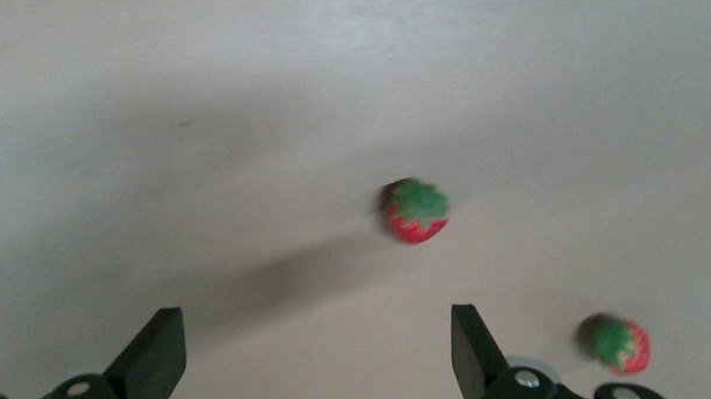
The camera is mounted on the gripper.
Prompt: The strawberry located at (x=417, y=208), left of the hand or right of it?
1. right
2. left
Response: 1.

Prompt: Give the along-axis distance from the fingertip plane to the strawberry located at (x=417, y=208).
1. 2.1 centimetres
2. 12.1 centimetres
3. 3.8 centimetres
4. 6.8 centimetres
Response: 4.

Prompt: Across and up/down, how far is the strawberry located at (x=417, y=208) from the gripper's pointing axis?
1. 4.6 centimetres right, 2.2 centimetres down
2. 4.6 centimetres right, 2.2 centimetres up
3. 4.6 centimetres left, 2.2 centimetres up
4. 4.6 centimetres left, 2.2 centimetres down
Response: 2.

